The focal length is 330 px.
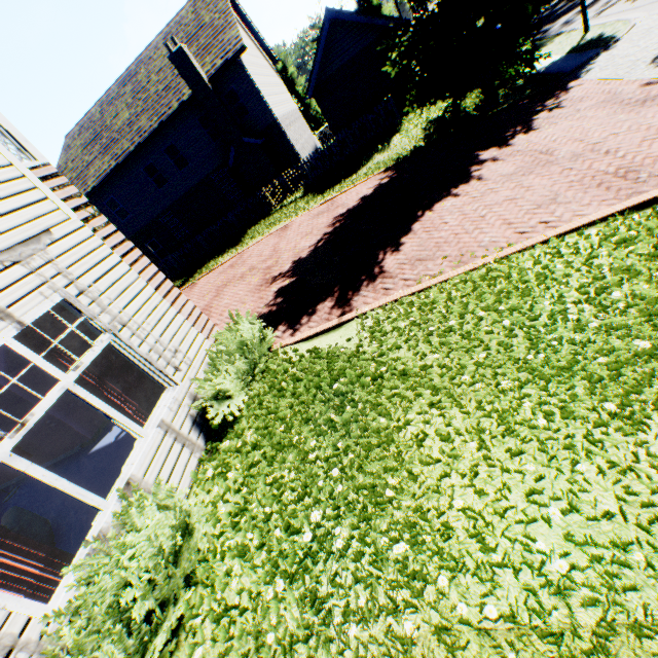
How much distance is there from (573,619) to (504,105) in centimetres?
1672

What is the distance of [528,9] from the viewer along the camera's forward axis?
10.2 metres

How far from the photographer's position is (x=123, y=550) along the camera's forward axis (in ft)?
10.6

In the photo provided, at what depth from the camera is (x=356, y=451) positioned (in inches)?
146

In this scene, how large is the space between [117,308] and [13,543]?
2875 mm

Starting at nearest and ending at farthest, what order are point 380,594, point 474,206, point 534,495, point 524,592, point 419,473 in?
point 524,592, point 380,594, point 534,495, point 419,473, point 474,206

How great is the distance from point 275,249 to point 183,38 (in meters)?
16.9

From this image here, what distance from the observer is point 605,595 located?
87.9 inches

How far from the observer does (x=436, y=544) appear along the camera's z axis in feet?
9.11

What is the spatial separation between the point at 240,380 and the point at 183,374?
2.99 feet

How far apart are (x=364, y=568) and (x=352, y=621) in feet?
1.17

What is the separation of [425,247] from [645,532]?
5873mm

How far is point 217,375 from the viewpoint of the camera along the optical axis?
18.3 ft

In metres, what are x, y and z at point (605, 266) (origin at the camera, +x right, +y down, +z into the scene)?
(3.76, -0.85, 4.48)

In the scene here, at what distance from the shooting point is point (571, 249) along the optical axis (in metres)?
5.10

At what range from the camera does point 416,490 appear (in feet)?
10.6

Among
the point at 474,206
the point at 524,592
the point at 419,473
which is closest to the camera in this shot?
the point at 524,592

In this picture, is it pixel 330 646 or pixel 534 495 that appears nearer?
pixel 330 646

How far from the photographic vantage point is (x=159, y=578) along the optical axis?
3.05 metres

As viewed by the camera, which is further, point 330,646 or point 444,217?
point 444,217

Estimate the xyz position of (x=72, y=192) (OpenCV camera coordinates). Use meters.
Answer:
(-4.39, -2.33, 5.63)

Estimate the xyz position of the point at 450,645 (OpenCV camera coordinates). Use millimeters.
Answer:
(838, 2175, 2264)

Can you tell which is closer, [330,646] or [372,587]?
[330,646]
